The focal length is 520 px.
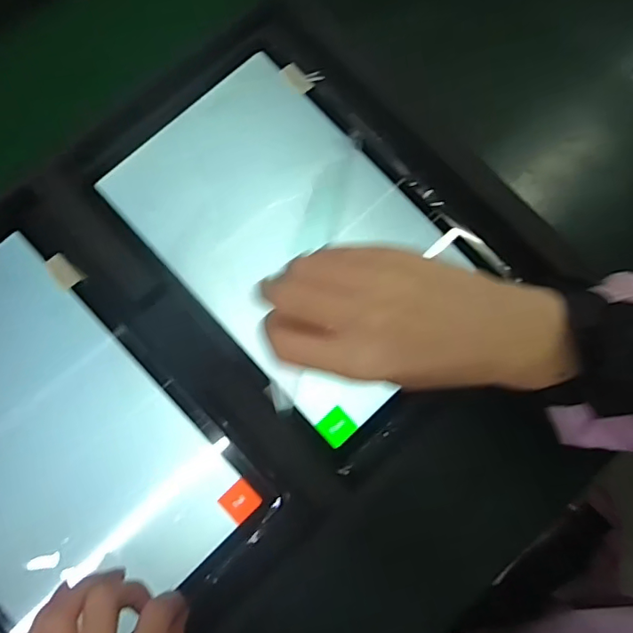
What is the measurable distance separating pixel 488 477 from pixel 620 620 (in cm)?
11.4

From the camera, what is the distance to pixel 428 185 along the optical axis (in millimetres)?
362

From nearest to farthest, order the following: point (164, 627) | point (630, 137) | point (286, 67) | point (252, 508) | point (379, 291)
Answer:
point (379, 291)
point (164, 627)
point (252, 508)
point (286, 67)
point (630, 137)

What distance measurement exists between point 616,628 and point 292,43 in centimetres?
40.2

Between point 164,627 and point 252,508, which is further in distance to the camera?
point 252,508

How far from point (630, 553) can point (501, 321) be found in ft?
1.332

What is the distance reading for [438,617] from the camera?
1.219ft

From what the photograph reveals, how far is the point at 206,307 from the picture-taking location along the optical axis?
33.7 cm

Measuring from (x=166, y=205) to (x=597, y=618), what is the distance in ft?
1.139

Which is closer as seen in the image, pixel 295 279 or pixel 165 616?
pixel 295 279

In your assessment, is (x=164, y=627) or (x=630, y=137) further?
(x=630, y=137)

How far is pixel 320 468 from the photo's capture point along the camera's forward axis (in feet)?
1.075

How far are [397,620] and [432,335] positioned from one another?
265 mm

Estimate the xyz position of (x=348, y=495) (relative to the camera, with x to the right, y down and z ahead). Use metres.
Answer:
(0.021, 0.115, 0.335)

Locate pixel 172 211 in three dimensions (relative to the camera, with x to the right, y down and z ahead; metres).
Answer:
(-0.096, -0.070, 0.347)

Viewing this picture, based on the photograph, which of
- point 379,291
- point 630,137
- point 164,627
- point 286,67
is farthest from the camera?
point 630,137

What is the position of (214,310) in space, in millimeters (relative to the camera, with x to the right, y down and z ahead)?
(-66, -4, 337)

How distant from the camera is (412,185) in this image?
35.9 centimetres

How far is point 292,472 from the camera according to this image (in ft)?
1.063

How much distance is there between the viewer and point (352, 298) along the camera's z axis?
21.1 cm

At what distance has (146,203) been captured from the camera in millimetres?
347

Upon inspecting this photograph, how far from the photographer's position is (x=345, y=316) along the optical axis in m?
0.209

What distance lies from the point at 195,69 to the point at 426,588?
0.404 m
